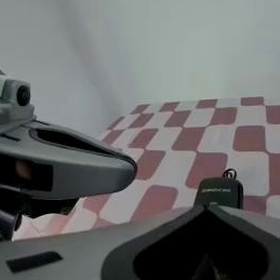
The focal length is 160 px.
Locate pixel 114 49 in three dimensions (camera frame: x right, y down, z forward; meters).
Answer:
(-0.232, -0.669, 1.189)

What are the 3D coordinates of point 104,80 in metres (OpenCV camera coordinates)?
(-0.333, -0.510, 1.460)

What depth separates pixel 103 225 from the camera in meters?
0.285

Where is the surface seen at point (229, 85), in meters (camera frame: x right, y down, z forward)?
(0.530, -0.343, 0.856)

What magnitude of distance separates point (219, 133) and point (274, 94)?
76.5 cm

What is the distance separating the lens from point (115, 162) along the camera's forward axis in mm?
129

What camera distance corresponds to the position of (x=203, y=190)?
0.577 feet

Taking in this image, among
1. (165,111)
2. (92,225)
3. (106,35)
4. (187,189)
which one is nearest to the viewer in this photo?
(187,189)

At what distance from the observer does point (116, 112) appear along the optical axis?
165.8 cm

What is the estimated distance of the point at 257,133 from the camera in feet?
0.867

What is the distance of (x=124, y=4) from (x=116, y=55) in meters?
0.379

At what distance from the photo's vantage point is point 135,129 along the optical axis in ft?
1.693

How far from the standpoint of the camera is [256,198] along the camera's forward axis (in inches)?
7.12

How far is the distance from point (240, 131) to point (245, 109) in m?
0.092

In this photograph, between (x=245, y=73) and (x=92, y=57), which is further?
(x=92, y=57)

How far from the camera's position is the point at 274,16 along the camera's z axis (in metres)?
0.482

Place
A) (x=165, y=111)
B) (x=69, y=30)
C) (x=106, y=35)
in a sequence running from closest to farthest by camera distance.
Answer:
(x=165, y=111) < (x=106, y=35) < (x=69, y=30)

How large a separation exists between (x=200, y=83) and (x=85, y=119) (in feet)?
3.484

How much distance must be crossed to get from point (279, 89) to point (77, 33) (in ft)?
5.296

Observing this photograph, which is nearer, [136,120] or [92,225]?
[92,225]

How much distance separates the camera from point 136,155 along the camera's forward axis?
40.5cm

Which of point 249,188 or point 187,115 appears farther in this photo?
point 187,115

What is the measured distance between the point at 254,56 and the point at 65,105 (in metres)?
1.440
